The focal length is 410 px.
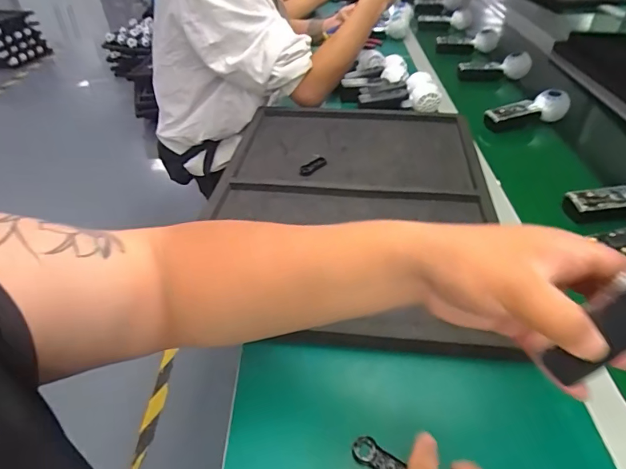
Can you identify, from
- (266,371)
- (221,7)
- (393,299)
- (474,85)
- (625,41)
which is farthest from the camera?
(625,41)

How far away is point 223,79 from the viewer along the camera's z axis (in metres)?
0.87

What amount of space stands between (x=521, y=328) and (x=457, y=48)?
44.31 inches

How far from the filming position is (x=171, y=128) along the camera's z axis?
97.7 centimetres

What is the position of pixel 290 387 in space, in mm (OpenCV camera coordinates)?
(-23, 157, 425)

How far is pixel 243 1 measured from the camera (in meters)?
0.78

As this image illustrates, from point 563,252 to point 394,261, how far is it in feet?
0.35

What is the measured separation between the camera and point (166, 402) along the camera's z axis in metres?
1.20

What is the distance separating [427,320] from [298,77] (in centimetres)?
58.8

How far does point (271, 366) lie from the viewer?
438 millimetres

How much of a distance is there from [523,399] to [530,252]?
227 millimetres

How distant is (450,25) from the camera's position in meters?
1.38

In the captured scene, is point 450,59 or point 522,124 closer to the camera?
point 522,124

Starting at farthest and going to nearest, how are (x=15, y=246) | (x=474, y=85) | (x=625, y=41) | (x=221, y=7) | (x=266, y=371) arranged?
(x=625, y=41) → (x=474, y=85) → (x=221, y=7) → (x=266, y=371) → (x=15, y=246)

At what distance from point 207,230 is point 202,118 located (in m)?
0.71

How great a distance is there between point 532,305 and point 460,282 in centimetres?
4.3

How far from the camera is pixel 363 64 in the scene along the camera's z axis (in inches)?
39.27

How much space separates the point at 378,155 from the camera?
2.483 ft

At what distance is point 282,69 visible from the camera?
2.660 feet

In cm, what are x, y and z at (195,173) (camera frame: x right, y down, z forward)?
(-30.2, -15.8, 107.2)

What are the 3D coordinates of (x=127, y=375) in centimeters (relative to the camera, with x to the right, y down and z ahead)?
(-47.9, 36.3, 108.1)

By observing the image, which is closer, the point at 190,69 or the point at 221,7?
the point at 221,7

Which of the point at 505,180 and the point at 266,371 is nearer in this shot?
the point at 266,371
